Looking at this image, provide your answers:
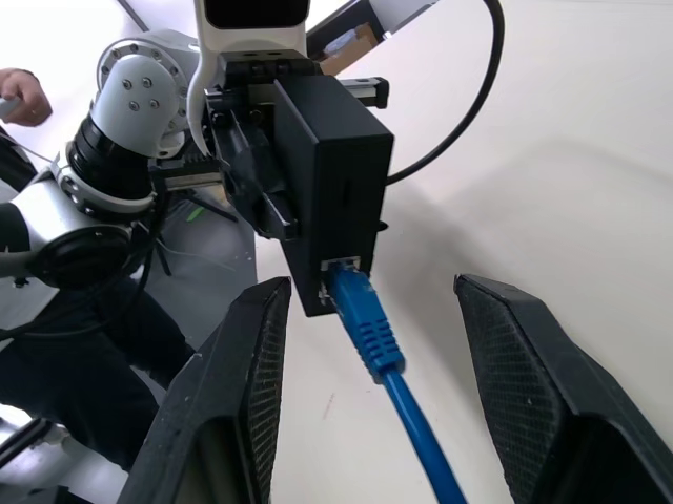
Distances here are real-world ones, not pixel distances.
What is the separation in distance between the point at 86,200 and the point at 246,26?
0.556ft

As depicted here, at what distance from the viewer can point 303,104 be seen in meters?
0.112

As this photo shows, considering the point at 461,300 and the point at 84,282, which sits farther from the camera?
the point at 84,282

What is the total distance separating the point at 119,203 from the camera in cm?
26.9

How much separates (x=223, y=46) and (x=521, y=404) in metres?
0.158

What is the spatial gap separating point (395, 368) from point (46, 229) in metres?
0.253

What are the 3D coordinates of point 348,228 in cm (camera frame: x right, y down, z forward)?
(0.5, -0.6, 11.4)

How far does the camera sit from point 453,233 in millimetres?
271

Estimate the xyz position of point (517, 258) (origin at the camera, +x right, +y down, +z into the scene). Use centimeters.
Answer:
(10.5, 0.4, 23.2)

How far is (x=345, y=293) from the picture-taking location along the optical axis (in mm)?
110

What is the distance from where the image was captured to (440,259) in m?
0.261

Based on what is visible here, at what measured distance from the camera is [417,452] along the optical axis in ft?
0.265

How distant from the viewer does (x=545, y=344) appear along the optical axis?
66 millimetres

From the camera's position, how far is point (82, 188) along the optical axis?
0.842 feet

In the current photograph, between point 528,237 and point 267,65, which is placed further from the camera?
point 528,237

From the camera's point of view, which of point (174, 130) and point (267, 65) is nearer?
point (267, 65)

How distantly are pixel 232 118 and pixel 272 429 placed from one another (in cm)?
11.4
